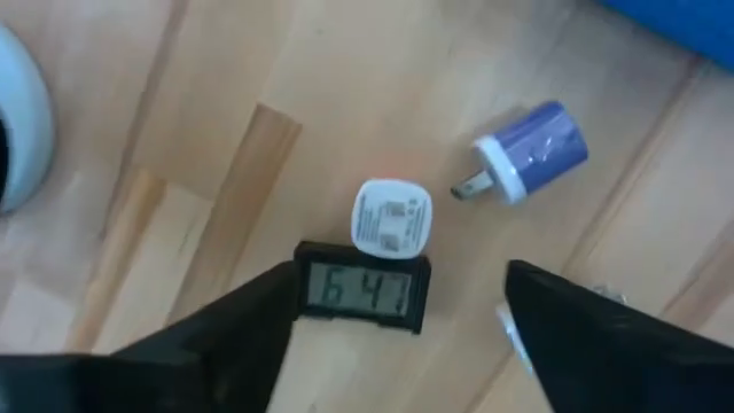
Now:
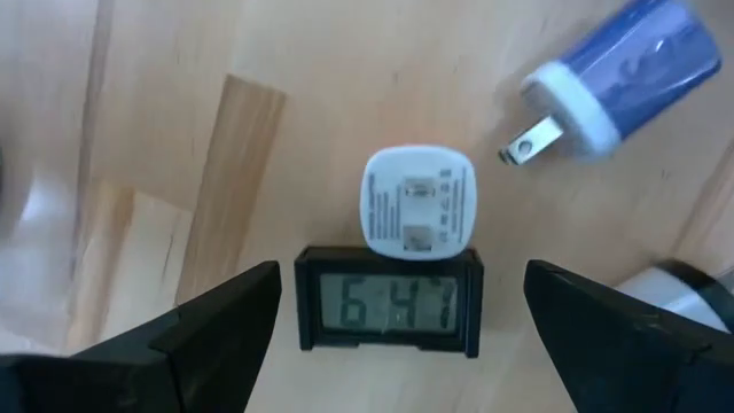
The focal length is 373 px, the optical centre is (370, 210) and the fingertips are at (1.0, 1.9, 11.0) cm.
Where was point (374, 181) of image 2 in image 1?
[364, 201]
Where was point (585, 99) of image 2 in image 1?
[507, 165]
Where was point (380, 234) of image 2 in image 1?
[363, 237]
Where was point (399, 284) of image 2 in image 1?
[369, 276]
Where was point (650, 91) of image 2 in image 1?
[544, 168]
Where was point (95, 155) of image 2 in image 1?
[140, 146]
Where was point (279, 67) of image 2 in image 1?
[299, 103]
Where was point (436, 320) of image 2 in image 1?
[392, 305]
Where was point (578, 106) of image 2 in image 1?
[502, 169]
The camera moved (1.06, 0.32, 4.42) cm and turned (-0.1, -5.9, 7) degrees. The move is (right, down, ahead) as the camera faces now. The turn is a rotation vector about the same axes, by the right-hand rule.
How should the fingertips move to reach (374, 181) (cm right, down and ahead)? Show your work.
In image 1: (364, 201)
Lens distortion: small
With the camera's turn undone = (364, 201) rotated by (0.1, 5.9, -7) degrees = (401, 199)
Disparity in x = 401 − 374 = 27 px
Pixels from centre = 401 − 370 = 31 px
Depth = (focal length × move right − pixels from centre × move ahead) / disparity = (373 × 1.06 − 31 × 4.42) / 27 = (395.38 − 137.02) / 27 = 258.36 / 27 = 9.6 cm
Right of the camera = (x − centre x) × depth / focal length = (374 − 370) × 9.6 / 373 = 0.1 cm
Down from the camera = (y − centre y) × depth / focal length = (181 − 210) × 9.6 / 373 = -0.7 cm
From the fingertips = (right, down, depth) − fingertips = (0.1, -0.7, 9.6) − (1.0, 1.9, 11.0) = (-0.9, -2.6, -1.4) cm
Between the fingers? no
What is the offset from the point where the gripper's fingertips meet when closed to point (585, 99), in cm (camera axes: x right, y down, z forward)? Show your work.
In image 1: (507, 165)
Lens distortion: small
With the camera's turn undone = (507, 165) rotated by (0.1, 5.9, -7) degrees = (545, 143)
Disparity in y = 143 − 99 = 44 px
Pixels from centre = 143 − 210 = -67 px
Depth = (focal length × move down − pixels from centre × move ahead) / disparity = (373 × 0.32 − (-67) × 4.42) / 44 = (119.36 − (-296.14)) / 44 = 415.5 / 44 = 9.4 cm
Right of the camera = (x − centre x) × depth / focal length = (585 − 370) × 9.4 / 373 = 5.4 cm
Down from the camera = (y − centre y) × depth / focal length = (99 − 210) × 9.4 / 373 = -2.8 cm
From the fingertips = (right, down, depth) − fingertips = (5.4, -2.8, 9.4) − (1.0, 1.9, 11.0) = (4.4, -4.7, -1.6) cm
Between the fingers? no
